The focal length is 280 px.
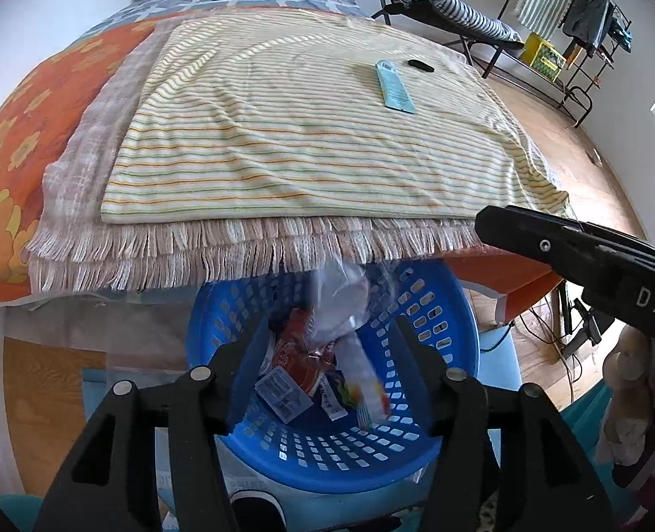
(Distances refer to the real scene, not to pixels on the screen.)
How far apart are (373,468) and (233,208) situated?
22.8cm

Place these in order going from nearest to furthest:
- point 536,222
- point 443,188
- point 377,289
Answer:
point 536,222 → point 443,188 → point 377,289

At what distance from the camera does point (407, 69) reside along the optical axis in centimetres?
31.6

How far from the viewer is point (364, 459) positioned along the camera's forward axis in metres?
0.209

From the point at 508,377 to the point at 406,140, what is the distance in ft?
1.813

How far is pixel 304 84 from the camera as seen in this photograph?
0.244 m

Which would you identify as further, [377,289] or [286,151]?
[377,289]

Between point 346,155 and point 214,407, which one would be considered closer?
point 214,407

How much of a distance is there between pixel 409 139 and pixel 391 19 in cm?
192.6

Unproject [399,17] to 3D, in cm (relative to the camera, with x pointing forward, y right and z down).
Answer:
(126.6, 50.2, -169.0)

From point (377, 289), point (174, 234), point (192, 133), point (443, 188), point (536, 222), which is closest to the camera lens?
point (536, 222)

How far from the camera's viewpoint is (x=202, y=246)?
159 millimetres

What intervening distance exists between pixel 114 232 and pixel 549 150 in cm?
177.1

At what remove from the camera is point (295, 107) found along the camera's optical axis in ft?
0.731

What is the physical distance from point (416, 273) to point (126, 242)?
269mm

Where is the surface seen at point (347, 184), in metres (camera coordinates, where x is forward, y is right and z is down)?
(0.198, 0.015, -0.060)

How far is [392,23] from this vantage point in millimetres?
1328

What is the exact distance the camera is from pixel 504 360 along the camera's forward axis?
49.7 cm

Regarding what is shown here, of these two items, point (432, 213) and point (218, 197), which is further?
point (432, 213)

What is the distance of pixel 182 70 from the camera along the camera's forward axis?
21.7cm

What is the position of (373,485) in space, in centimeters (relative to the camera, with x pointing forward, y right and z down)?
(15.5, 3.4, 16.4)

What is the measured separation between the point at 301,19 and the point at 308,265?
472 millimetres

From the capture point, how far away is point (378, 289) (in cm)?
35.5
